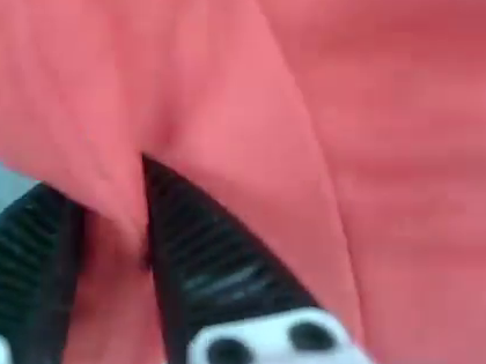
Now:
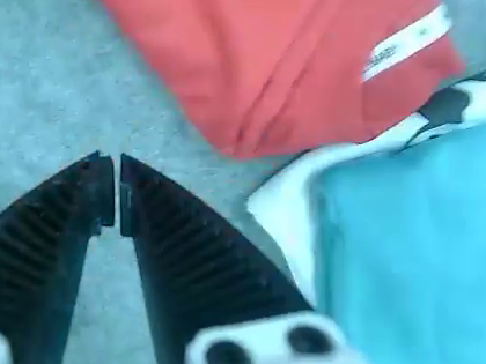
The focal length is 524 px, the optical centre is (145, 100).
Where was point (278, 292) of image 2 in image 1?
on the gripper
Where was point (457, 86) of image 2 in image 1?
out of view
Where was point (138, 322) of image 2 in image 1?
out of view
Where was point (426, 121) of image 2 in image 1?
out of view
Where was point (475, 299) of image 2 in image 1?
out of view
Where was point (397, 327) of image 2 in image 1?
out of view
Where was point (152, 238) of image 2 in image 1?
on the gripper
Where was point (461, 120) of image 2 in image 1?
out of view
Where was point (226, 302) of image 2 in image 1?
on the gripper
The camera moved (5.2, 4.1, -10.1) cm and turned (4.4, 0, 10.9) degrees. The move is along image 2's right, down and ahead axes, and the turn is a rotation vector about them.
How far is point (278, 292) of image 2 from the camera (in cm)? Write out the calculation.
In image 1: it moves with the camera, so can't triangulate
Depth by eye ≈ 8.9 cm
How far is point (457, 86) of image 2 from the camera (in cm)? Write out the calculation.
In image 1: out of view, so can't triangulate
Depth by eye ≈ 22.5 cm
